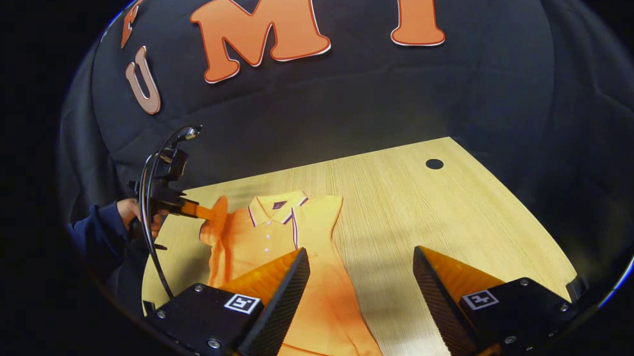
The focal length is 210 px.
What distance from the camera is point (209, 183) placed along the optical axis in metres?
0.744

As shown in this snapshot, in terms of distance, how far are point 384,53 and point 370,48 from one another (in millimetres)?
39

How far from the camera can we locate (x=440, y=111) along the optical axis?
1.693 feet

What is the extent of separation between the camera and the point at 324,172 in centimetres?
63.0

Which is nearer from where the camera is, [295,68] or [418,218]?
[418,218]

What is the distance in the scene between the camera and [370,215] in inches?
17.09

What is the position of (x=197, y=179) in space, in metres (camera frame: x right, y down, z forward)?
(-0.484, 0.015, 0.730)

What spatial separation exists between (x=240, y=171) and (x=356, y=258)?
52.9 centimetres

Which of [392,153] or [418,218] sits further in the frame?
[392,153]

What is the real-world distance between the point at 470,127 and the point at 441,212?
413 millimetres

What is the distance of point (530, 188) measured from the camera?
19.86 inches

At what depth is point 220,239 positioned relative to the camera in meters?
0.459

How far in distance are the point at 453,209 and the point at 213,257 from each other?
562 mm

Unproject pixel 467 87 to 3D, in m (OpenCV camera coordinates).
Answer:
(0.436, -0.308, 0.436)

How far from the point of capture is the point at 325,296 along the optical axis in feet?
0.984

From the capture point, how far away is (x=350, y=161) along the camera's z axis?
646 millimetres

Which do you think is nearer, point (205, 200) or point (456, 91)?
point (456, 91)

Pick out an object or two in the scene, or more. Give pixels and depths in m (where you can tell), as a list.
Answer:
- orange polo shirt (302, 289)
- wooden table (456, 218): 0.345 m
